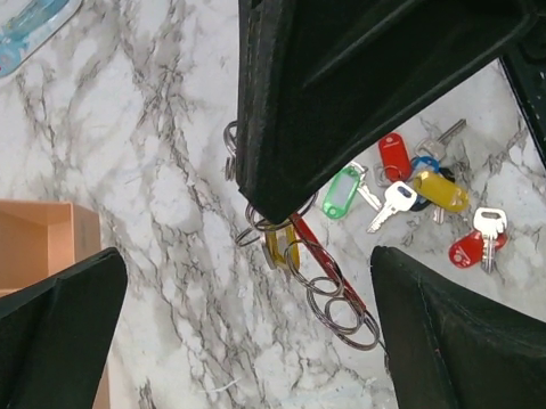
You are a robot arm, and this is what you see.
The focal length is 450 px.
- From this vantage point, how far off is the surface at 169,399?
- 0.391 metres
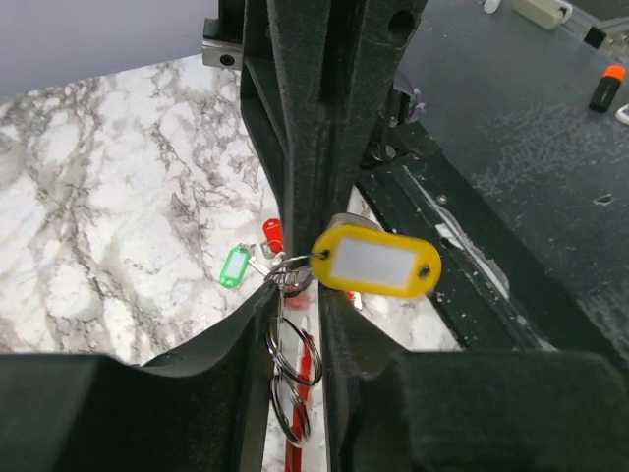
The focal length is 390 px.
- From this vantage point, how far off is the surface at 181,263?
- 0.409 metres
